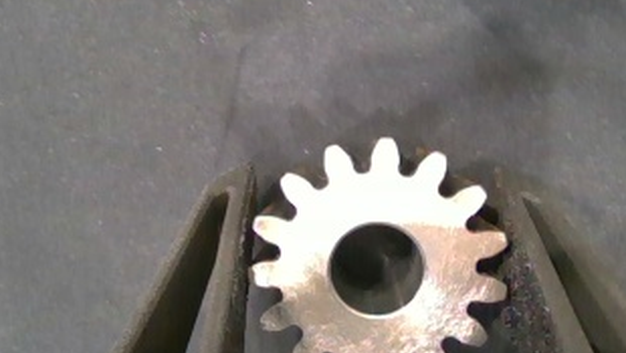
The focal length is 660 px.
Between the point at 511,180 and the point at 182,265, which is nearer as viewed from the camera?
the point at 182,265

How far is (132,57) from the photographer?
0.425ft

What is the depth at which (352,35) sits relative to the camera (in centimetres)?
12.7

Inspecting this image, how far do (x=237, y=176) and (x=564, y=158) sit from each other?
6.3 cm

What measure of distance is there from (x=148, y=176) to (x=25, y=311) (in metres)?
0.039

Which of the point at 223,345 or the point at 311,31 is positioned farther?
the point at 311,31

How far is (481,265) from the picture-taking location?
4.63 inches

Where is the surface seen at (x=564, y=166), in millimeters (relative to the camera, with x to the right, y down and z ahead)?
(49, -2, 128)

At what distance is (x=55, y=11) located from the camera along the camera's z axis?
12.9 centimetres

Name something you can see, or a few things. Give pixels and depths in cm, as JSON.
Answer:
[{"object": "smaller gear", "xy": [380, 287], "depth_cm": 12.8}]

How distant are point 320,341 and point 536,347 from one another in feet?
0.116

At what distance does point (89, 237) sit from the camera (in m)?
0.133

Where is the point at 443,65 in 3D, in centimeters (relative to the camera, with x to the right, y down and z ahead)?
(2.5, -2.1, 12.7)

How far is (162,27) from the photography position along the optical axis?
0.423ft

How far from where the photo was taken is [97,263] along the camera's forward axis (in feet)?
0.437

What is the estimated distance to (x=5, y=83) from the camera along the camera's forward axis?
13.1cm

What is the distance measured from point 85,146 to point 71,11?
0.026 m

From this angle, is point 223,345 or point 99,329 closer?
point 223,345
